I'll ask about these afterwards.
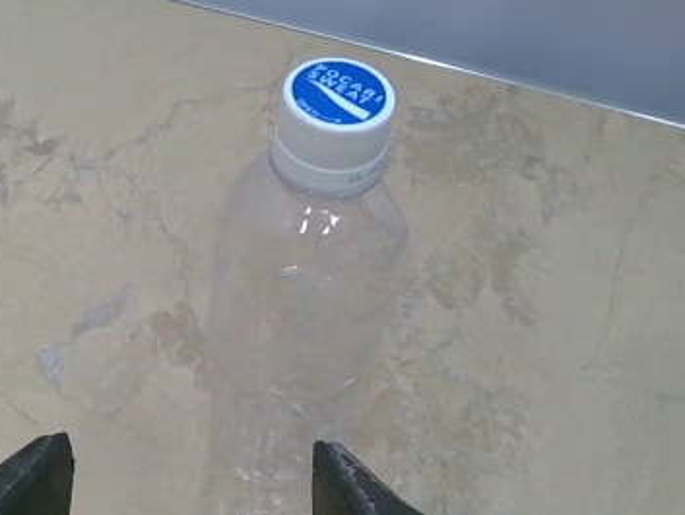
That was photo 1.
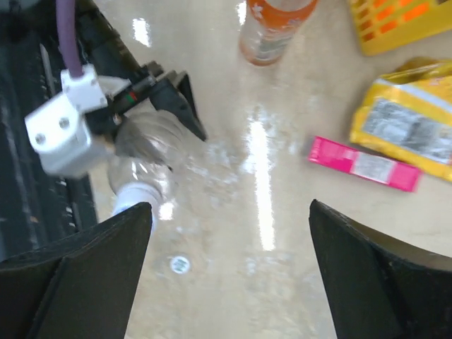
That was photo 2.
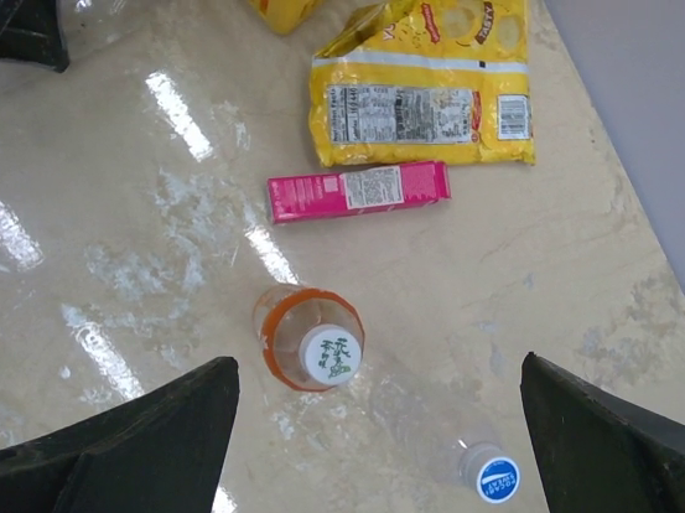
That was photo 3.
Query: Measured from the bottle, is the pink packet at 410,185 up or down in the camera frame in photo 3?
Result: Up
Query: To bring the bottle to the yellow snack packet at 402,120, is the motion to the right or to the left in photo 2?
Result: Right
